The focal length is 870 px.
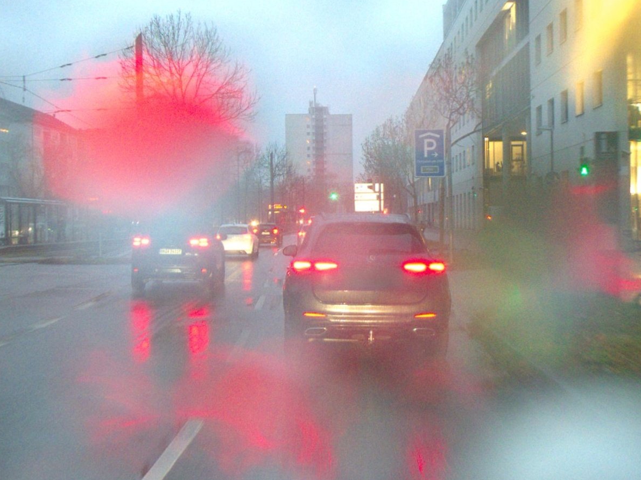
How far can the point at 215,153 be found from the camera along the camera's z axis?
59.2 meters

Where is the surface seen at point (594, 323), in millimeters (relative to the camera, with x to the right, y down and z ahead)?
(3372, 986, 10555)

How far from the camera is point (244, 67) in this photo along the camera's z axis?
152 ft

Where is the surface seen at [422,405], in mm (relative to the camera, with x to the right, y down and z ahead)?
(1009, 1557, 8549)

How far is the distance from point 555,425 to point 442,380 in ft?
6.49

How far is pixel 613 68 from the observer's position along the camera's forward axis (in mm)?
31503

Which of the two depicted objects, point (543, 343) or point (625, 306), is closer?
point (543, 343)

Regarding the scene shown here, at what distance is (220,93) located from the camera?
152 ft

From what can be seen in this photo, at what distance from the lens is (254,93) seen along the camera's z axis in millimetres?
44121

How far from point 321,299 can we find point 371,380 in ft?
3.04

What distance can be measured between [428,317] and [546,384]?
133 cm

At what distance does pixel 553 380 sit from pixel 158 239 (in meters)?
12.2

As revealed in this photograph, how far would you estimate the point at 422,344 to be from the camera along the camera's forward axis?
8.74 m

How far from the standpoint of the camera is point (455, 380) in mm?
8697

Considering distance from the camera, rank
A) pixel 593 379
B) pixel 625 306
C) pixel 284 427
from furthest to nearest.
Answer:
pixel 625 306
pixel 284 427
pixel 593 379

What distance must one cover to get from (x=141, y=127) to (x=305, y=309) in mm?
26799

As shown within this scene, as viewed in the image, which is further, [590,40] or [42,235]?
[42,235]

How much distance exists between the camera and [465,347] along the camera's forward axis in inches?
344

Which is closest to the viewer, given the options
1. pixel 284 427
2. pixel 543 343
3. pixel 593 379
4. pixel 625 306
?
pixel 593 379

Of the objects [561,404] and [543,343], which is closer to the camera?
[561,404]

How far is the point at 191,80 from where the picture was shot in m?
45.6

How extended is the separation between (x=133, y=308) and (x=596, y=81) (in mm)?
22626

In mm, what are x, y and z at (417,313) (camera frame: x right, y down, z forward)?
(980, 712, 8768)
